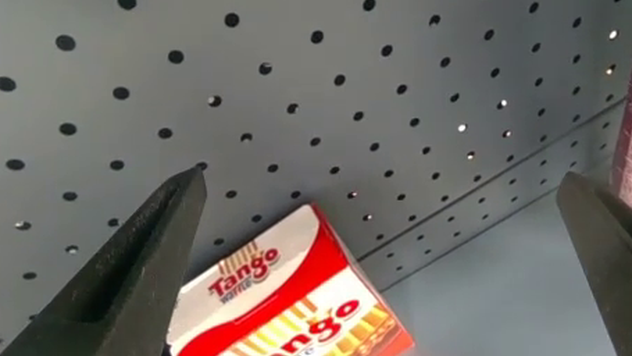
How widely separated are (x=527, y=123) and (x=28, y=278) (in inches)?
11.21

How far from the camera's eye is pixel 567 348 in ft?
0.895

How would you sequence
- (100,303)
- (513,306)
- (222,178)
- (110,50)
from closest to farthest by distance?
(100,303), (110,50), (222,178), (513,306)

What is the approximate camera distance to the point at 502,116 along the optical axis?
0.264 metres

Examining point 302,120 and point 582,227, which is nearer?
point 582,227

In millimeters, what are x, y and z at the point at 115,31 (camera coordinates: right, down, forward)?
(-69, -50, 166)

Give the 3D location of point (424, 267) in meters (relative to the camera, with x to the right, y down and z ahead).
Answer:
(0.085, 0.071, 0.351)

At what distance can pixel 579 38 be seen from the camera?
242mm

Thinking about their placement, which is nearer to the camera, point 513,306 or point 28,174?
point 28,174

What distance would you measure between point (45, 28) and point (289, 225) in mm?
135

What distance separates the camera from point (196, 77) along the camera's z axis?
18.7 cm

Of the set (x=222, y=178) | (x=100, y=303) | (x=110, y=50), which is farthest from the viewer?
(x=222, y=178)

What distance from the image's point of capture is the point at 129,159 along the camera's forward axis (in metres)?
0.200

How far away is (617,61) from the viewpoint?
0.873ft

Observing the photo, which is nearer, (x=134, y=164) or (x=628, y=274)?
(x=628, y=274)

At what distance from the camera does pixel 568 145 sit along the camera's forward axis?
0.307 m

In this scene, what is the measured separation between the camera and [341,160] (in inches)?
9.67

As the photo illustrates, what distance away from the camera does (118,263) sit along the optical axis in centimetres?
9.1

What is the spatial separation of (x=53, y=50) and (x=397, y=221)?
8.29 inches

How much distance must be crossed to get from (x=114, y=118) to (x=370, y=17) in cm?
11.2

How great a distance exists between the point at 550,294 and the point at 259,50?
0.249 metres

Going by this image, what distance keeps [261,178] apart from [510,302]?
19.7 centimetres

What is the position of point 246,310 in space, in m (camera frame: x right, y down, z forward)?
(-0.034, 0.065, 0.221)
